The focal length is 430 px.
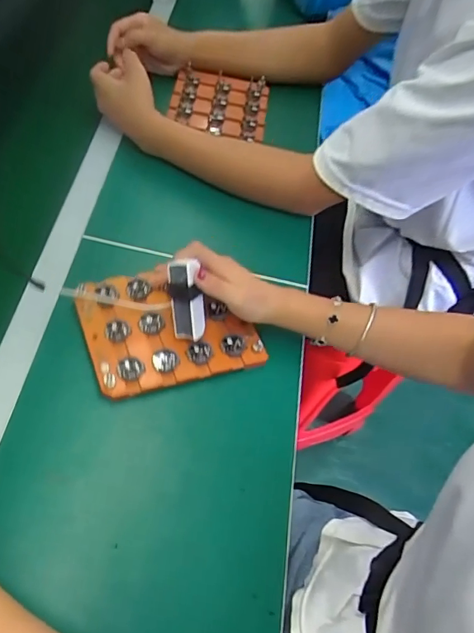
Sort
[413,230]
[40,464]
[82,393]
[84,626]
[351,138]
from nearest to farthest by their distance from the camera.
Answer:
[84,626] → [40,464] → [82,393] → [351,138] → [413,230]

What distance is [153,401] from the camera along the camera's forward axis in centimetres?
44.6

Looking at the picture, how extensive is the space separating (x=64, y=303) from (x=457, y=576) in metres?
0.393

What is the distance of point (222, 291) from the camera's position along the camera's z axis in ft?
1.481

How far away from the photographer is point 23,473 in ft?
1.143

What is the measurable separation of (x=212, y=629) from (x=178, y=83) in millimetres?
759

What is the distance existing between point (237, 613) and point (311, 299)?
320 millimetres

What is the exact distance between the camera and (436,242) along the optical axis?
2.381ft

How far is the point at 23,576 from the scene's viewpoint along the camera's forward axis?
0.945 feet

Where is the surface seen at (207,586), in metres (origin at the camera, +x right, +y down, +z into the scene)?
(-0.027, 0.247, 0.351)

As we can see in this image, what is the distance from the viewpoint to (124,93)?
2.117 ft

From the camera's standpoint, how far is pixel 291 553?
0.490m

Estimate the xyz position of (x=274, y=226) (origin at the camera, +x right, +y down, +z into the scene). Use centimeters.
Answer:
(3.6, -11.0, 66.9)

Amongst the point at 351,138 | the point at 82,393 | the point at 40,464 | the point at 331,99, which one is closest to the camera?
the point at 40,464

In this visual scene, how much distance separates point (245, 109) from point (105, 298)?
0.434 meters

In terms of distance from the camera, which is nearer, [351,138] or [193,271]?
[193,271]

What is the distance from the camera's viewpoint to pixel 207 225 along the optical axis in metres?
0.654

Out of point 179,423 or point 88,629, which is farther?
point 179,423

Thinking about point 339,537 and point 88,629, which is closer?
point 88,629

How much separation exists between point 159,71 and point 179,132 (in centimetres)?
20.1

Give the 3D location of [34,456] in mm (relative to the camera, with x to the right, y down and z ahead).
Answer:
(-198, 138, 365)

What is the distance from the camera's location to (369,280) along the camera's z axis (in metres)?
0.762

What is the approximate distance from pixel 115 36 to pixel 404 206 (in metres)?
0.495
